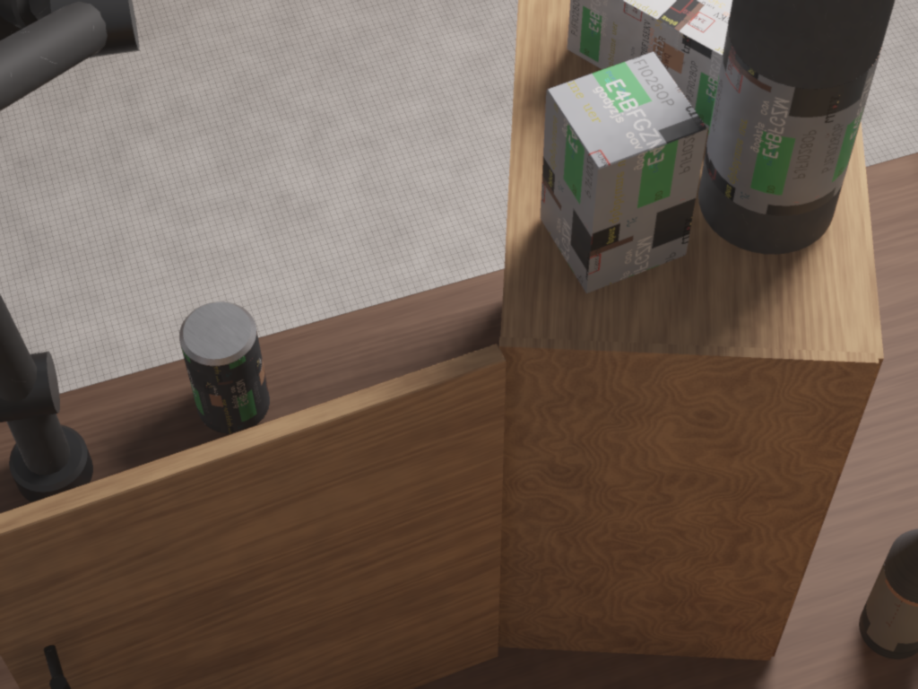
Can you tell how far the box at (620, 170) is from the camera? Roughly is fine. 1.0 meters.
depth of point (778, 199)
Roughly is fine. 1.0 meters.
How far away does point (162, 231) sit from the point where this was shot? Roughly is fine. 2.6 meters.
